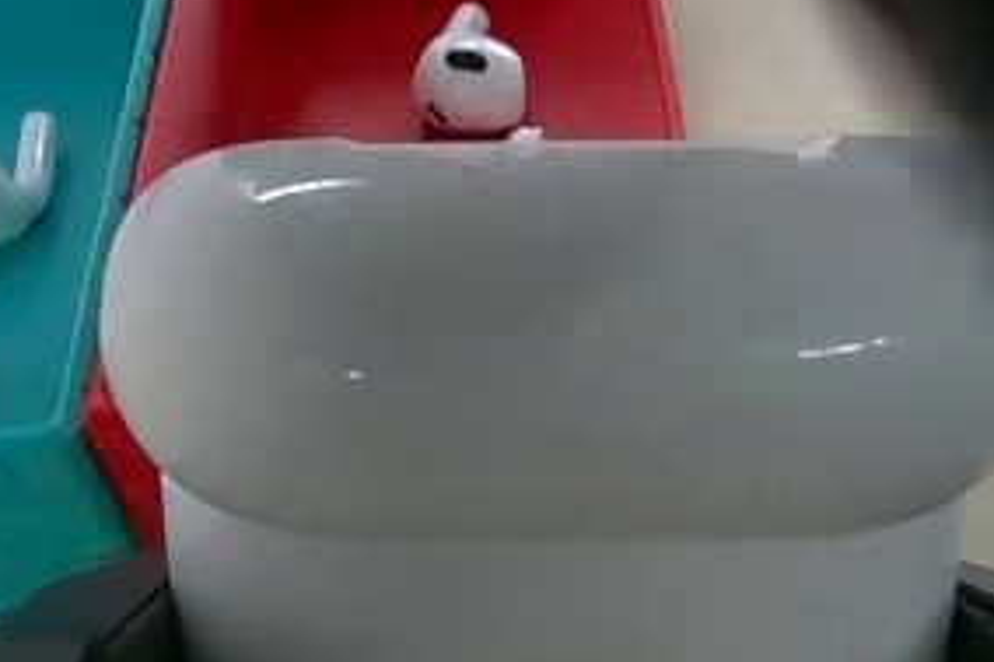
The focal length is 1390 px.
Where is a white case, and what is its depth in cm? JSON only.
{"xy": [565, 509], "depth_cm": 7.7}
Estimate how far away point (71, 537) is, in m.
0.199
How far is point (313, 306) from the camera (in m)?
0.074
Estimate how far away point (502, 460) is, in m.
0.075
